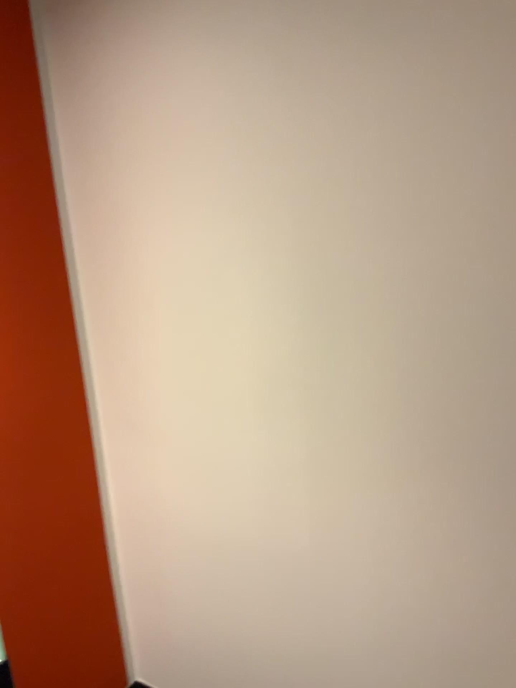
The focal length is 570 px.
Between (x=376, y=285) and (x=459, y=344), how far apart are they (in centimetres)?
19

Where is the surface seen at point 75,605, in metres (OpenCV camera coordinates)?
(-0.50, 0.74, 1.57)

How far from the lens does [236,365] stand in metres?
1.30

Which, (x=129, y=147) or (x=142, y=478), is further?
(x=142, y=478)

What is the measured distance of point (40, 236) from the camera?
1.44m

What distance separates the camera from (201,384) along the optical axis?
4.49 feet

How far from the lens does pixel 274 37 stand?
43.6 inches

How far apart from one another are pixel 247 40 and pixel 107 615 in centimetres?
156

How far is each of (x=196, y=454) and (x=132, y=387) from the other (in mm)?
251

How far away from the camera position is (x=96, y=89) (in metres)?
1.37

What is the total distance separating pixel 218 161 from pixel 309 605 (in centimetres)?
103

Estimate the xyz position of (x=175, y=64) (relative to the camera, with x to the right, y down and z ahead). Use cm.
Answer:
(-18, -59, 124)

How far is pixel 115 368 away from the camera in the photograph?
59.6 inches

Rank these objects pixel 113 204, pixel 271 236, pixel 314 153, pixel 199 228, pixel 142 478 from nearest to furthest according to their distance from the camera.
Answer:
pixel 314 153 < pixel 271 236 < pixel 199 228 < pixel 113 204 < pixel 142 478

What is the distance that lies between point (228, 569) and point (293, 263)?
2.62 feet

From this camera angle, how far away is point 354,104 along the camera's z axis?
1.05 metres

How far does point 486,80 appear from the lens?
3.03 feet

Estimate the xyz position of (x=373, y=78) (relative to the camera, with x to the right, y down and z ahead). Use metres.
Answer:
(0.21, -0.46, 1.02)

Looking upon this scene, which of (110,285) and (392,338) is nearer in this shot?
(392,338)

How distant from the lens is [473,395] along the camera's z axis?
1032 millimetres

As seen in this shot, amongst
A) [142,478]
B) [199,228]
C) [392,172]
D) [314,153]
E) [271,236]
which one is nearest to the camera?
[392,172]

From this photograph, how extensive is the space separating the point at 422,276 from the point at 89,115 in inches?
35.7

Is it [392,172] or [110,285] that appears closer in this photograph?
[392,172]
